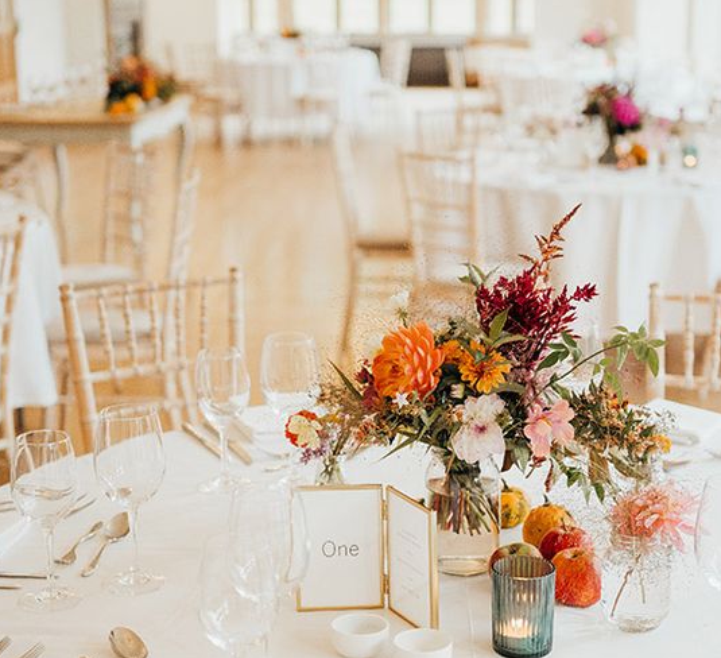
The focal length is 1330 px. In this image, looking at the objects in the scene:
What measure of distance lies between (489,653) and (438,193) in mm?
4030

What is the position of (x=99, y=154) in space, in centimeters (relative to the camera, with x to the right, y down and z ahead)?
(-252, -168, 1282)

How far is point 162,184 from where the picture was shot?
10.8 meters

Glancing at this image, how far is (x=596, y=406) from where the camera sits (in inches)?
67.6

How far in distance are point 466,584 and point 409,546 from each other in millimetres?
169

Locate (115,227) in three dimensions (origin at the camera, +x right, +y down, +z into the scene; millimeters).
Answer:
(-1496, -620, 8108)

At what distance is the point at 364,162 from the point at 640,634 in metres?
10.8

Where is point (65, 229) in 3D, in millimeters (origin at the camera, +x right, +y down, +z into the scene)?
(-1667, -559, 7505)

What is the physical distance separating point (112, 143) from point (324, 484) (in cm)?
565

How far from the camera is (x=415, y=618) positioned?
167 centimetres

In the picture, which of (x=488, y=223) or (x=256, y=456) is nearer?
(x=256, y=456)

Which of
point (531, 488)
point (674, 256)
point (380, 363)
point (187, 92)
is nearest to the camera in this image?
point (380, 363)

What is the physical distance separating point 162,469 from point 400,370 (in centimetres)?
41

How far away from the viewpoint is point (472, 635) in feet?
5.44

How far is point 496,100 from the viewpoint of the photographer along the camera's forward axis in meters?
12.8

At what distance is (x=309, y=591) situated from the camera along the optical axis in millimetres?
1720

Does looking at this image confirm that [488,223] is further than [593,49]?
No

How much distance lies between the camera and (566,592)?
172 centimetres

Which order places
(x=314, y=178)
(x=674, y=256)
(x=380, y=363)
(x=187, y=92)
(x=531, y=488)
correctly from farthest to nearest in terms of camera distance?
(x=187, y=92)
(x=314, y=178)
(x=674, y=256)
(x=531, y=488)
(x=380, y=363)

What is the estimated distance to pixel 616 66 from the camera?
39.2 ft

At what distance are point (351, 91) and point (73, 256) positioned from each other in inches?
267

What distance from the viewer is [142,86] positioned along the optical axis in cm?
801

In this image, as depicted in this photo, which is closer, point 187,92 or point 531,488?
point 531,488
